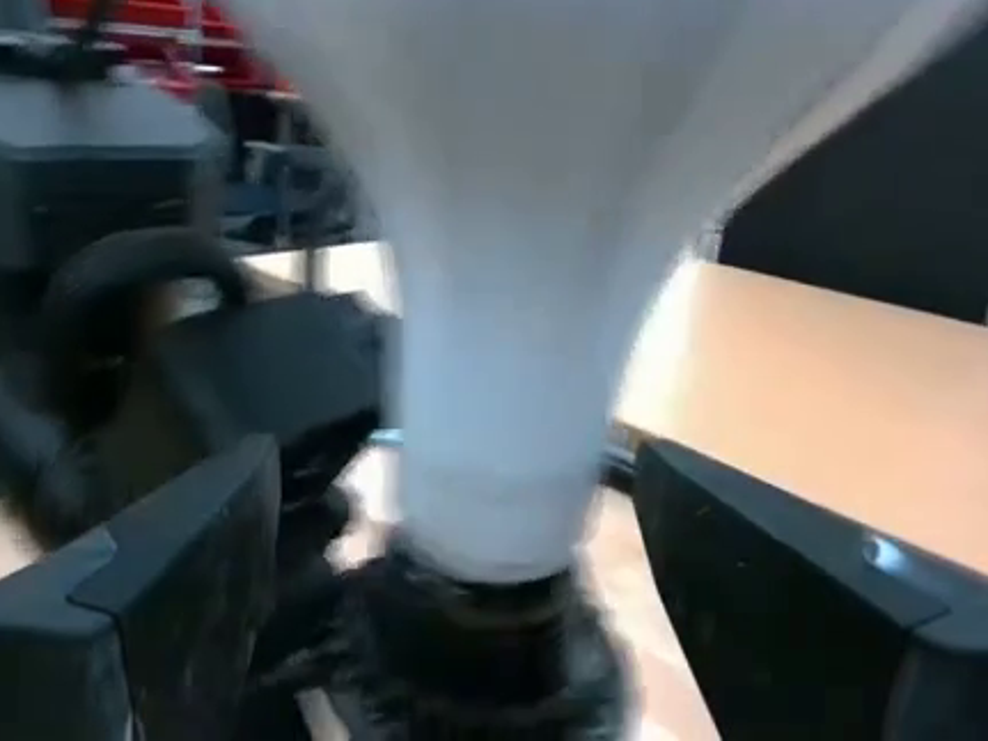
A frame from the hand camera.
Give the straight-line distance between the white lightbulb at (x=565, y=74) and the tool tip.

5.7 cm in a straight line.

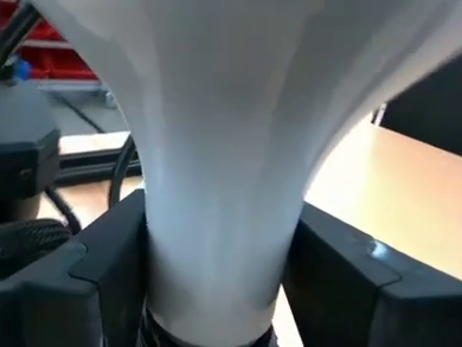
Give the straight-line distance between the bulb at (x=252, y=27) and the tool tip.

6.6 cm in a straight line.

